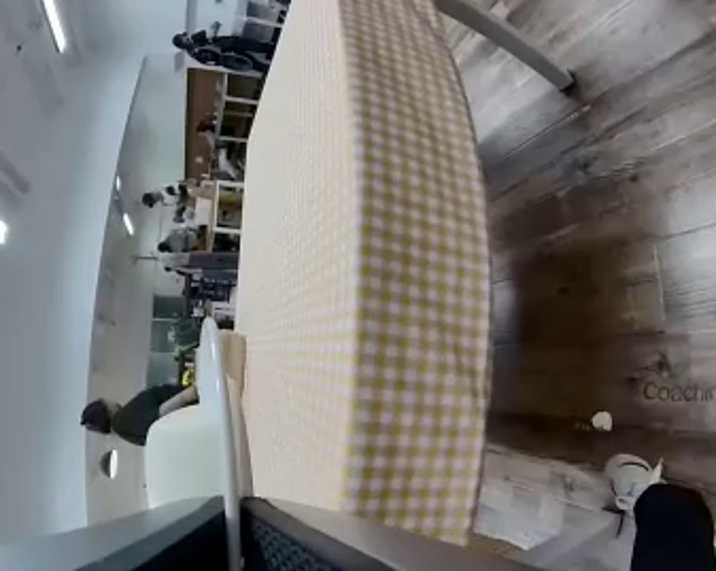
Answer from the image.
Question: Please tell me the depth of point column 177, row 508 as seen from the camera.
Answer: 7.1 cm

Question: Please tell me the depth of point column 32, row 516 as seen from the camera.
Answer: 176.4 cm

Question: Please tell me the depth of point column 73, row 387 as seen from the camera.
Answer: 243.8 cm

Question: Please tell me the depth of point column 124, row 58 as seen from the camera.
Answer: 340.7 cm

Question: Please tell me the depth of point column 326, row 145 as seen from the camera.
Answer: 40.9 cm

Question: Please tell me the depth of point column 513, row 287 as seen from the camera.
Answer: 104.4 cm

